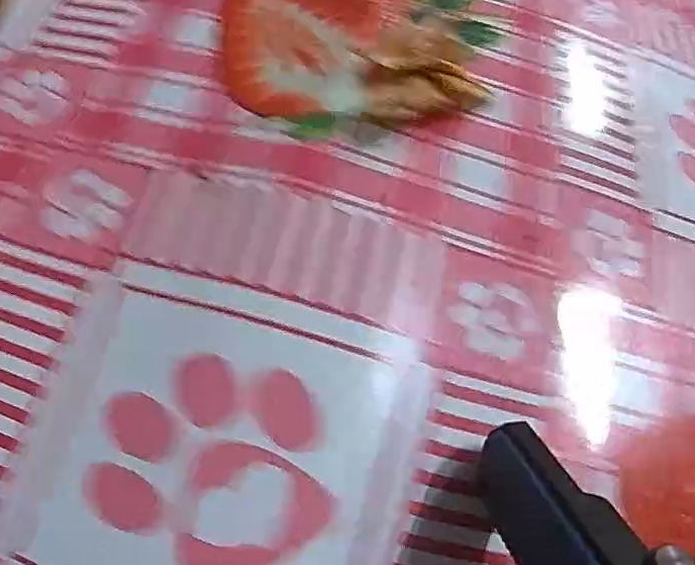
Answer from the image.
**Estimate the distance between the camera and pixel <387, 559>.**
Measured from the camera, pixel <387, 559> is 0.111m away.

**Tell me the distance between pixel <119, 487> and pixel <38, 133>.**
Straight-line distance, pixel <119, 487> to pixel <38, 133>: 0.091m.

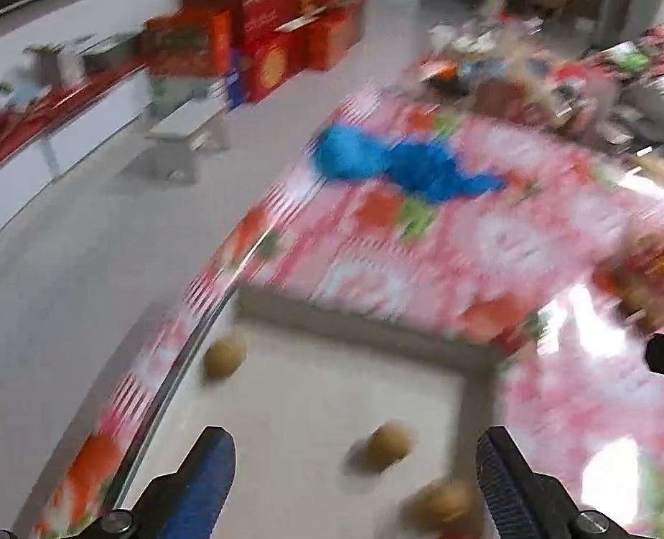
**Estimate the distance between the camera and pixel <321, 10>.**
Measured from the camera, pixel <321, 10> is 2.428m away.

**Tell me the distance between pixel <148, 5> and pixel <539, 11>.**
Straight-line distance, pixel <148, 5> to pixel <539, 11>: 3.790m.

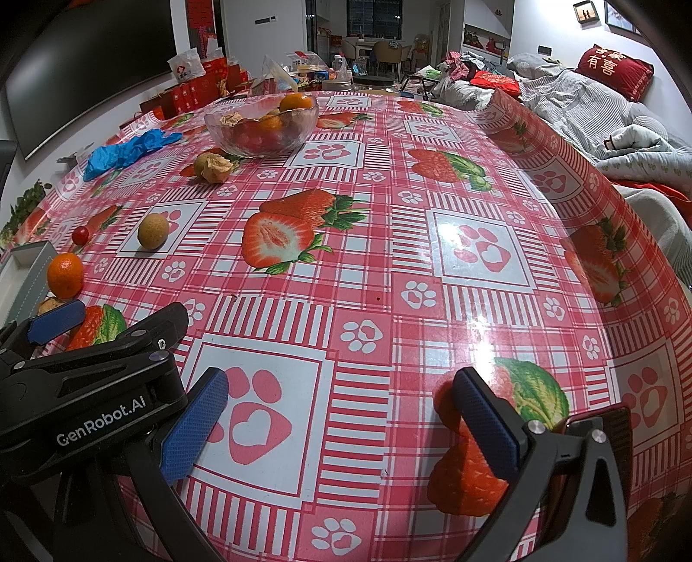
**Estimate the distance between the camera and pixel <490, 194>.**
Measured from the camera, pixel <490, 194> is 0.205m away.

**Tell me the distance between pixel <386, 429> and pixel <422, 488>.**
Straight-line distance, pixel <386, 429> to pixel <422, 488>: 0.032m.

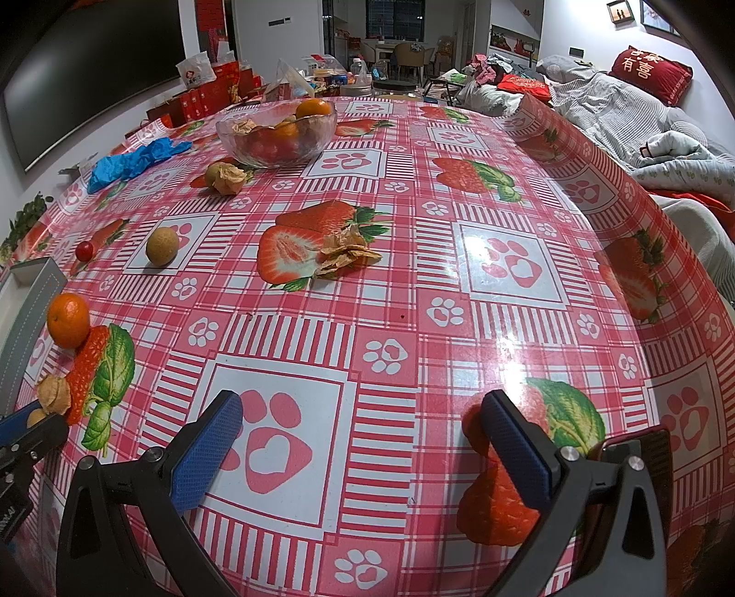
**Estimate the distance between the camera and pixel <355, 238>.**
Measured from the camera, pixel <355, 238> is 0.166m away.

**Tell me the distance between pixel <383, 272> and pixel <437, 87>.**
Straight-line distance, pixel <383, 272> to pixel <437, 87>: 2.371m.

